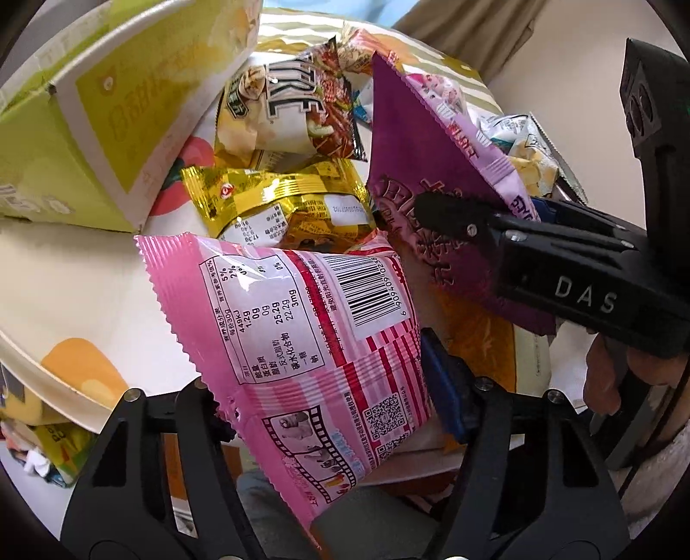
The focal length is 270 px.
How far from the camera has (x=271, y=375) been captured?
0.222 feet

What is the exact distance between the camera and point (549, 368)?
11.7 centimetres

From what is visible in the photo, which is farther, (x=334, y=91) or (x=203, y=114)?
(x=203, y=114)

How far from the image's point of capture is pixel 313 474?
64 mm

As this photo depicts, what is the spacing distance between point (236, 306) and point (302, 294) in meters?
0.02

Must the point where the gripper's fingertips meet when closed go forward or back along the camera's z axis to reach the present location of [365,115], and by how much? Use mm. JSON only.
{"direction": "forward", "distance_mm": 92}

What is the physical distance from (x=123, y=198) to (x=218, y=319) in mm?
121

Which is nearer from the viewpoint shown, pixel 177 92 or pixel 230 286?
pixel 230 286

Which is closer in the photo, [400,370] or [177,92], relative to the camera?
[400,370]

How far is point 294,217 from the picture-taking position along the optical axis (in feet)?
0.45

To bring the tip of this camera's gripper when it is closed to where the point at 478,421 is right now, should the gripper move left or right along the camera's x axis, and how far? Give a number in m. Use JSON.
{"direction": "right", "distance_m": 0.040}

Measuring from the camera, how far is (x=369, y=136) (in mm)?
233

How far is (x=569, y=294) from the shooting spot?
2.03 inches

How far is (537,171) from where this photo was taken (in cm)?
18.5

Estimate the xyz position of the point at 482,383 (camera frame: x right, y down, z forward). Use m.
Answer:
(0.046, 0.040, 0.075)

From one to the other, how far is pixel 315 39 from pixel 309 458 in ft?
3.30

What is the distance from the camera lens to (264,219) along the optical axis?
13.2 cm

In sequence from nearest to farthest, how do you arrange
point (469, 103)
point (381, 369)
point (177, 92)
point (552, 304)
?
point (552, 304) → point (381, 369) → point (177, 92) → point (469, 103)

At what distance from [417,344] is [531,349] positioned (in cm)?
8.5

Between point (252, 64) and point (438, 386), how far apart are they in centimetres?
36.1

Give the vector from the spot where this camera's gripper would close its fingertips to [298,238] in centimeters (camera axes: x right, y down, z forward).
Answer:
(-2.6, -5.0, 1.2)

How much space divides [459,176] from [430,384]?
0.08 meters

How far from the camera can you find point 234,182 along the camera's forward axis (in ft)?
0.44

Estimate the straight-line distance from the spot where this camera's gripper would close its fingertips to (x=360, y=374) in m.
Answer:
0.05

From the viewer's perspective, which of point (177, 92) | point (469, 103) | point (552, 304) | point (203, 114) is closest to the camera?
point (552, 304)

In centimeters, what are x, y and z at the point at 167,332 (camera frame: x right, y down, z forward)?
(-10.1, 3.8, 12.1)

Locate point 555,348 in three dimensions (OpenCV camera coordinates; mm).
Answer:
(194, 76, 181)
